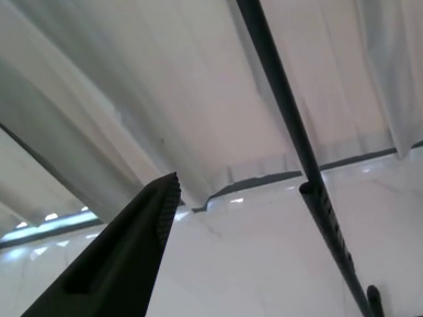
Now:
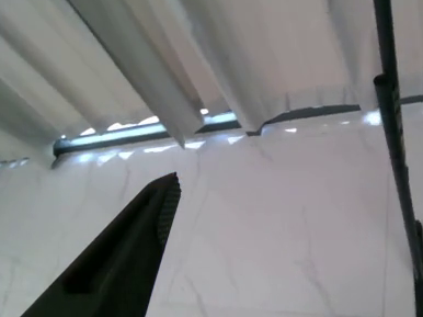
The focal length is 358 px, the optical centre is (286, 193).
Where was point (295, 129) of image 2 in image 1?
[241, 199]
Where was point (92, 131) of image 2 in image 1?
[25, 224]
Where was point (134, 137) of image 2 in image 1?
[73, 225]
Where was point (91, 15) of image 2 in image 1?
[11, 114]
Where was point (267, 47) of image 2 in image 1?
[202, 126]
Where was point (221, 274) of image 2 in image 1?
out of view
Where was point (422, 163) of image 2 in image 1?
[369, 223]
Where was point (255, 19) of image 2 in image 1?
[187, 102]
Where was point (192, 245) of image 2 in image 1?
out of view
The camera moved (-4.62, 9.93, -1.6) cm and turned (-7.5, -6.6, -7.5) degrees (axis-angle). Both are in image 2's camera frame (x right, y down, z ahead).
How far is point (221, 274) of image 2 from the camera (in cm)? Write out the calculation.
Match in image 1: out of view, so can't triangulate
Depth ~ 130.1 cm
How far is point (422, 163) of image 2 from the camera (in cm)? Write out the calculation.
Match in image 1: (369, 223)
Lens distortion: small
Corrected for the turn = (369, 223) rotated by (7.5, 6.6, 7.5) degrees = (412, 190)
Parallax in y = 190 - 163 = 27 px
Pixels from centre = 190 - 193 = -3 px
Depth = (focal length * move down - pixels from centre * move ahead) / parallax = (358 * 9.93 - (-3) * (-1.6)) / 27 = (3554.94 - 4.8) / 27 = 3550.14 / 27 = 131.5 cm
